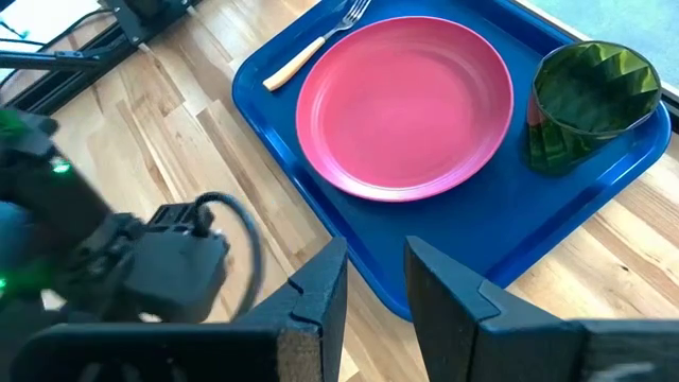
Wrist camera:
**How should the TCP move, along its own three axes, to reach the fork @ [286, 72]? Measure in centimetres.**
9.8 left, 4.3 up, 42.6 forward

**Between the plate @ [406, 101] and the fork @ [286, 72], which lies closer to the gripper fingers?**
plate

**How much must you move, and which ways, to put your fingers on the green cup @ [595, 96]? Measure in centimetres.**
22.5 right, 2.8 up, 23.9 forward

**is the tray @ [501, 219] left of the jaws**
No

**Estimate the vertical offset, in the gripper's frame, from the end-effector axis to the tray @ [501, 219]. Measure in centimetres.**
10.0 down

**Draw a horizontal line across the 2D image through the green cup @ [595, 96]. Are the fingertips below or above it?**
Below

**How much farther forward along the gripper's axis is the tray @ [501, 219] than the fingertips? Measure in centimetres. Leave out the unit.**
23.7

